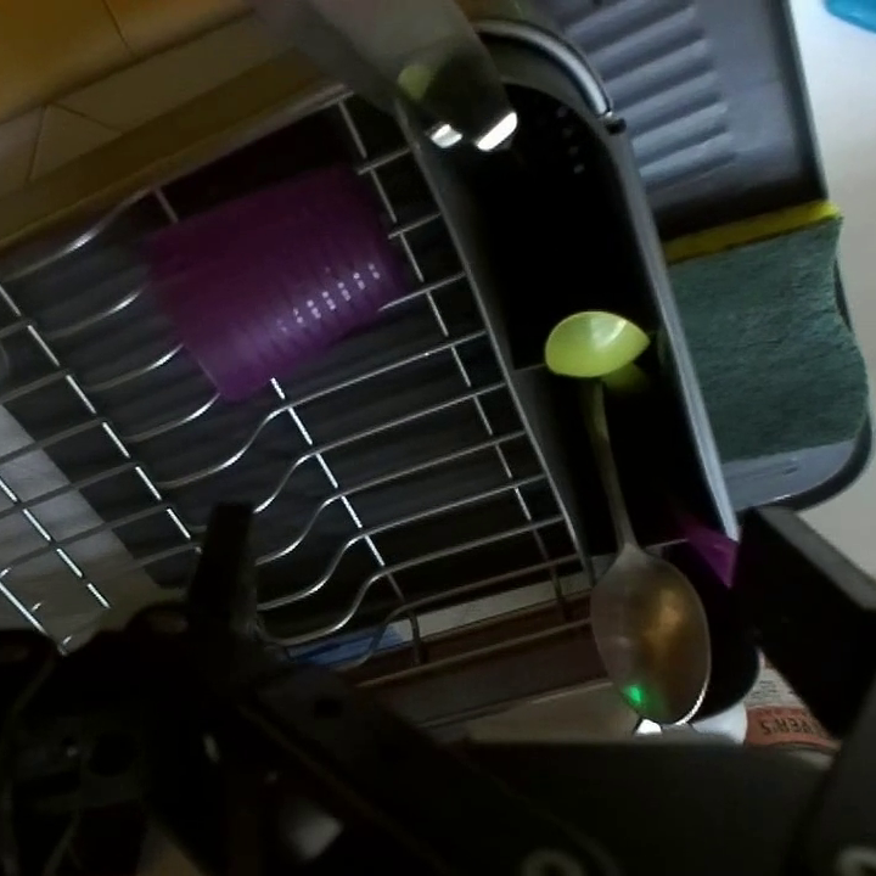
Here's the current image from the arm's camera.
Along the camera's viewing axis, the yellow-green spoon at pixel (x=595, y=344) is 291 mm out.
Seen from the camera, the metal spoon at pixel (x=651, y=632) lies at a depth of 335 mm.
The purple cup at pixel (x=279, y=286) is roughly 87 mm across.
